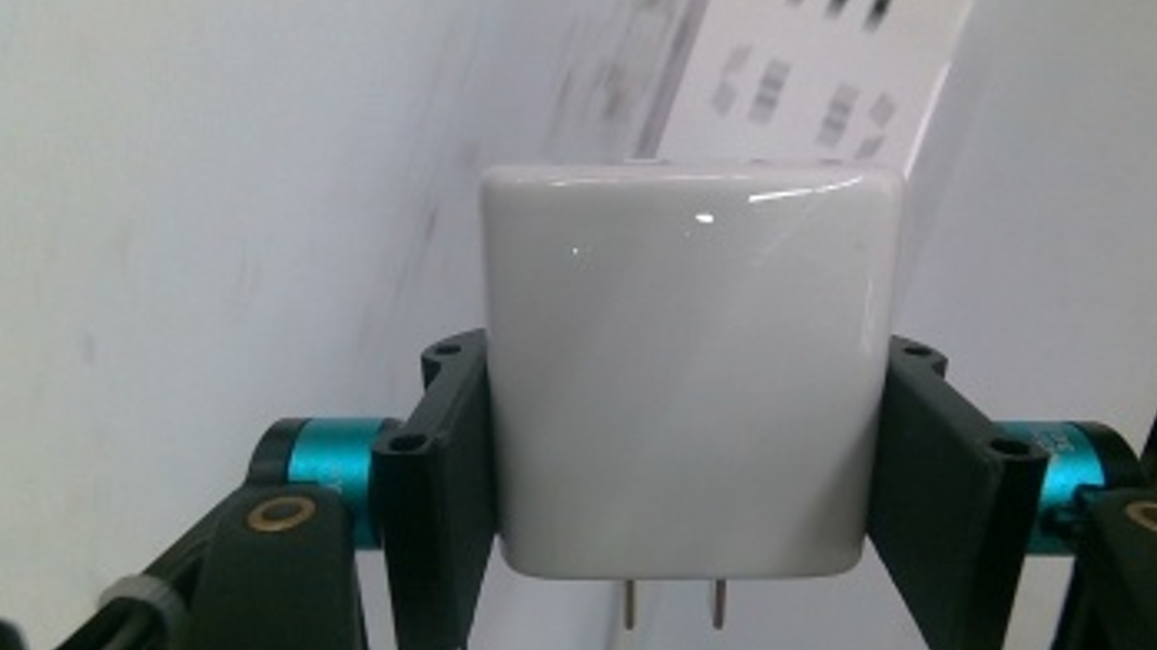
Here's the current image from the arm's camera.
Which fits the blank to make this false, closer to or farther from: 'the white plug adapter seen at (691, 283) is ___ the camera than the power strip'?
farther from
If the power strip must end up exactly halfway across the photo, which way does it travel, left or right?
left
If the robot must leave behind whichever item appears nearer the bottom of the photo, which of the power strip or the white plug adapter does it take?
the power strip
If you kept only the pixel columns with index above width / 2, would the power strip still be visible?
yes
